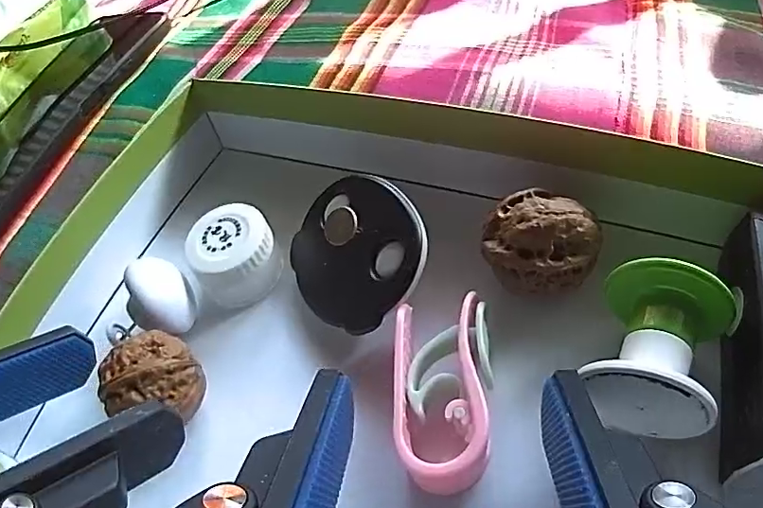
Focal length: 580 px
Q: In pixel coordinates, is x of the white cap at (x=227, y=248) minus x of the walnut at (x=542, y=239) negative or positive?
A: negative
Q: Which way should a virtual pan shift the view, left or right, so that the walnut drifts toward the centre?
A: right
